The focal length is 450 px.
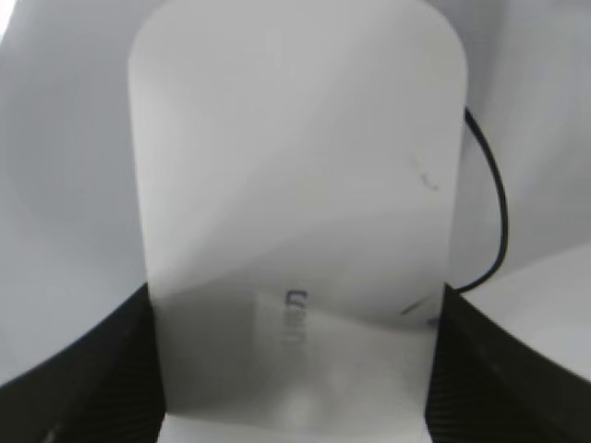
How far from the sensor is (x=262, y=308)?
0.094 m

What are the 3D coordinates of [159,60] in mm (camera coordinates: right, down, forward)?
(-25, -26, 83)

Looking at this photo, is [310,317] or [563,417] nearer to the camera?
[563,417]

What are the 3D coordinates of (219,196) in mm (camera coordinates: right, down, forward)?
(-15, -2, 88)

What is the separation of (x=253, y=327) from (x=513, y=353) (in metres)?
0.049

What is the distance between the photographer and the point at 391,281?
92 mm

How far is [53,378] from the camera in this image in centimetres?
7.3

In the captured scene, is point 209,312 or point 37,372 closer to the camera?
point 37,372

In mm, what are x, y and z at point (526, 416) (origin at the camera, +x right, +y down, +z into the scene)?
(33, 30, 66)

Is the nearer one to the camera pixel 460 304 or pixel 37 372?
pixel 37 372

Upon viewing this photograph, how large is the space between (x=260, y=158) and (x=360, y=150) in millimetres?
19

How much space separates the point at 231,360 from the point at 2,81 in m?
0.096

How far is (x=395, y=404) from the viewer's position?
0.326ft

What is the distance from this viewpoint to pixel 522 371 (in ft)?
0.242

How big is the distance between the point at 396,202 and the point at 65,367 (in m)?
0.065

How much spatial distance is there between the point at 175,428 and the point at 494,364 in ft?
0.233

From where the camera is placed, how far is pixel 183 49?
0.082 metres

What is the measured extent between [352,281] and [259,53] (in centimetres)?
4.8

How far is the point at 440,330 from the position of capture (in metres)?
0.094

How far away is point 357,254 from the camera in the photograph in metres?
0.090

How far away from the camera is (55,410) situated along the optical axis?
6.5cm
